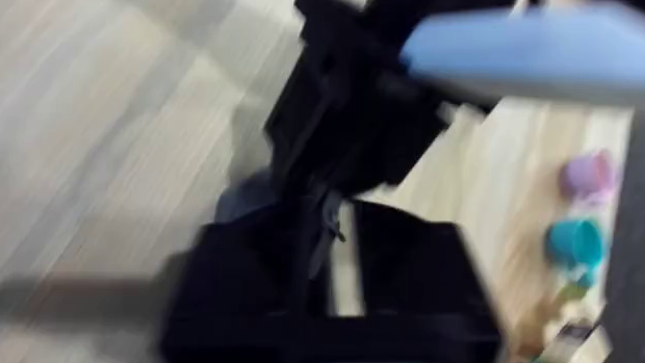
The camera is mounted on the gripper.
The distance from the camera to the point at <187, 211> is 11 inches.
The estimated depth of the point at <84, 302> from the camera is 10 inches.
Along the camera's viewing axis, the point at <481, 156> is 17 inches out.
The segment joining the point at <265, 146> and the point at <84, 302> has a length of 7 inches.
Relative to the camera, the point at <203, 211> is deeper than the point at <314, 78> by 5 inches.
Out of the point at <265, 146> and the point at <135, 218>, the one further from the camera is the point at <265, 146>.
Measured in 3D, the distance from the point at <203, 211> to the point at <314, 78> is 6 inches.
